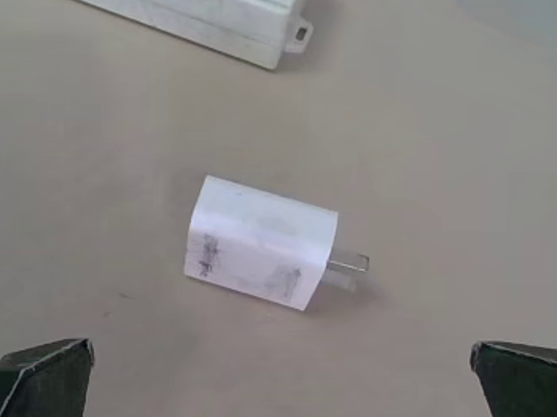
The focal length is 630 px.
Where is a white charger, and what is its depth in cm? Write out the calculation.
Location: (261, 244)
Endpoints: (263, 299), (292, 199)
Span in pixels = sqrt((292 - 263)^2 + (299 - 199)^2) = 104 px
Physical span: about 3.6 cm
Distance from the camera = focal length * physical span / span in pixels = 630 * 3.6 / 104 = 21.8 cm
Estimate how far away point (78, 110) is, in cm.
24.9
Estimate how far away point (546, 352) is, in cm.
8.7
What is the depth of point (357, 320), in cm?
22.8
